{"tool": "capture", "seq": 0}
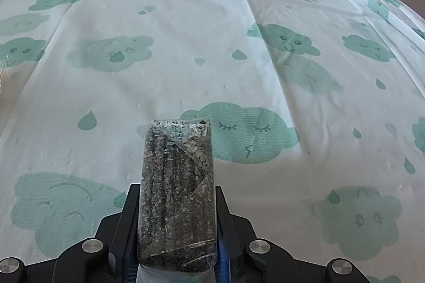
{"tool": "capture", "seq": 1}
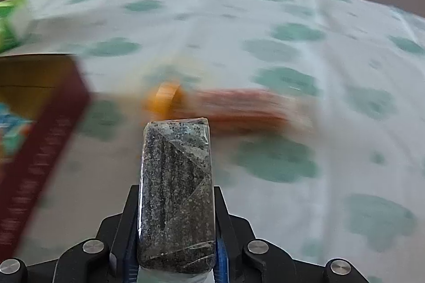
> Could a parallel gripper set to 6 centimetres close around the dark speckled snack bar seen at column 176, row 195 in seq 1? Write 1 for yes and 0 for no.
1
